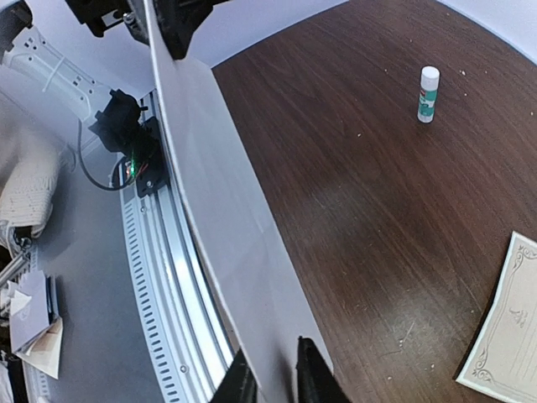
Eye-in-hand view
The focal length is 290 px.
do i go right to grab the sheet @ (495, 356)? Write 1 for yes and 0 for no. 1
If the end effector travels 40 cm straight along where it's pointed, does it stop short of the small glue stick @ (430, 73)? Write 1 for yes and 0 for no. 0
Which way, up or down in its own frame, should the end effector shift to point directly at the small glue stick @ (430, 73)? up
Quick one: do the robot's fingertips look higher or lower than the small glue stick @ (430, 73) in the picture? lower
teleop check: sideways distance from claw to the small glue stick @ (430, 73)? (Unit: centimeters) right: 19.5 cm
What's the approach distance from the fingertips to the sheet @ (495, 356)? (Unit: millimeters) 64 mm
